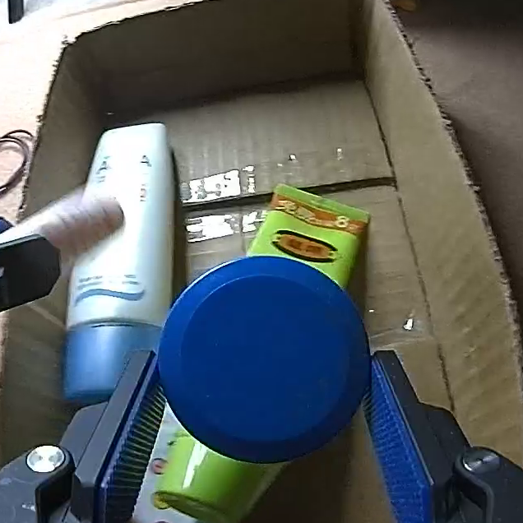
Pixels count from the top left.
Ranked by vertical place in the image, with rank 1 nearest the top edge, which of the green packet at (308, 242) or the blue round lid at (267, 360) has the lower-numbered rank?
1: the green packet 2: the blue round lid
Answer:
1
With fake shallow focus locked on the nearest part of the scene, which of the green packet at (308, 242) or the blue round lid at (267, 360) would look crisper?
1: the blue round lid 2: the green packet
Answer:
1
